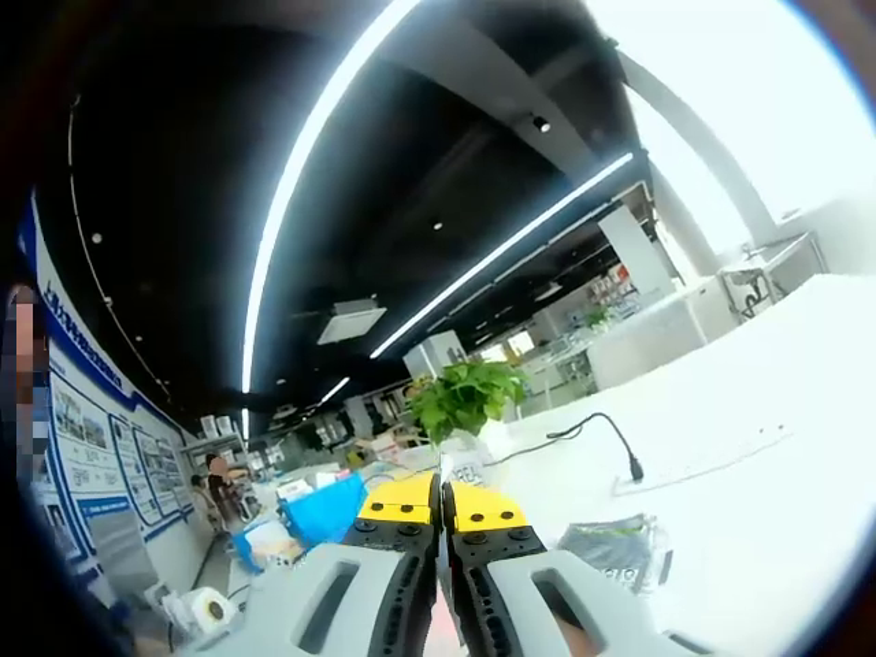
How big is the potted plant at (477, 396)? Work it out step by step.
Physical size ~ 32.1 cm
Endpoints: (420, 421), (522, 377)
Size in pixels = sqrt((522 - 420)**2 + (421 - 377)**2) = 111 px
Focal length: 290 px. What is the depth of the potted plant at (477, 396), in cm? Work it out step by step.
Distance = focal length * physical size / size in pixels = 290 * 32.1 / 111 = 83.9 cm
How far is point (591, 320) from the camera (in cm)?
338.2
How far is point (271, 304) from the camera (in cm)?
302.1
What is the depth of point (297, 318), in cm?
354.8
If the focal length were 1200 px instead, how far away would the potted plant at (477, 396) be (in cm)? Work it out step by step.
Distance = focal length * physical size / size in pixels = 1200 * 32.1 / 111 = 347.0 cm
